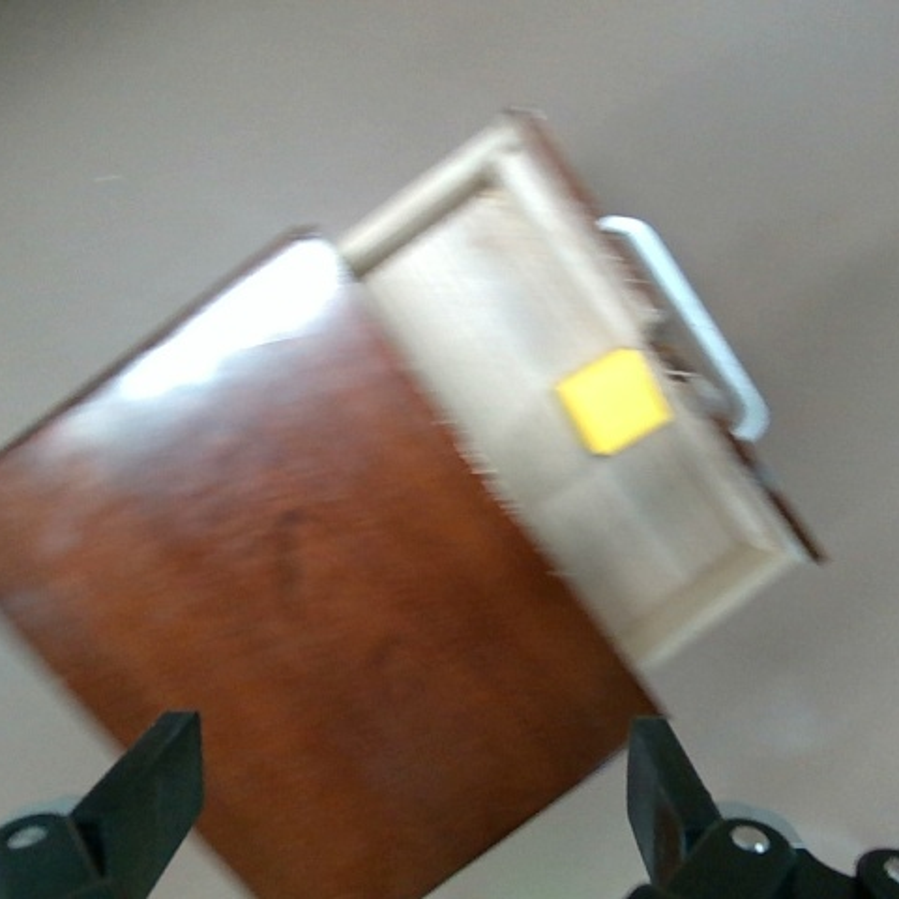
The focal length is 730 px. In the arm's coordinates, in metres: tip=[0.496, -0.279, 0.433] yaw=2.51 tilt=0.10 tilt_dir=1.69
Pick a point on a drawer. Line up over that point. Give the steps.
Drawer: at (684, 544)
Where the gripper would land: (415, 506)
Error right in the picture: about 0.186 m
Error up in the picture: about -0.054 m
Picture right, in the arm's axes = (cos(yaw), sin(yaw)) = (cos(2.51), sin(2.51)) = (-0.807, 0.590)
Picture up, in the arm's axes = (-sin(yaw), cos(yaw)) = (-0.590, -0.807)
Move = error right * picture right + error up * picture up = 0.186 * (-0.807, 0.590) + (-0.054) * (-0.590, -0.807) = (-0.118, 0.153) m
New position = tip + move = (0.496, -0.279) + (-0.118, 0.153) = (0.378, -0.126) m
Distance to move = sqrt((-0.118)^2 + 0.153^2) = 0.193 m
Lined up before moving (within 0.02 m)? 0.193 >= 0.02, so no
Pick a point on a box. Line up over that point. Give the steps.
Box: at (287, 564)
Where the gripper would land: (415, 506)
Error right in the picture: about -0.070 m
Error up in the picture: about -0.030 m
Picture right, in the arm's axes = (cos(yaw), sin(yaw)) = (cos(2.51), sin(2.51)) = (-0.807, 0.590)
Picture up, in the arm's axes = (-sin(yaw), cos(yaw)) = (-0.590, -0.807)
Move = error right * picture right + error up * picture up = -0.070 * (-0.807, 0.590) + (-0.030) * (-0.590, -0.807) = (0.074, -0.017) m
New position = tip + move = (0.496, -0.279) + (0.074, -0.017) = (0.570, -0.296) m
Distance to move = sqrt(0.074^2 + (-0.017)^2) = 0.076 m
Lined up before moving (within 0.02 m)? 0.076 >= 0.02, so no
